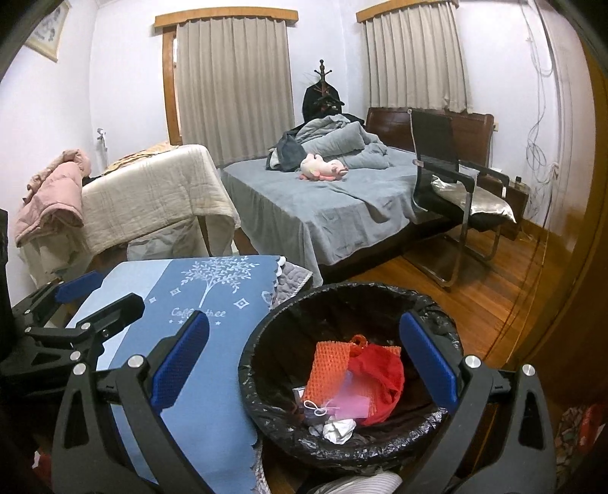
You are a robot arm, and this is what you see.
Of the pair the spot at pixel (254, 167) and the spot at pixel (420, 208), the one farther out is the spot at pixel (254, 167).
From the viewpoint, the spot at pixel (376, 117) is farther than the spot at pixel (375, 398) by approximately 2.35 m.
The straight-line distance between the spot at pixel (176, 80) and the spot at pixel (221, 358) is 2.89 m.
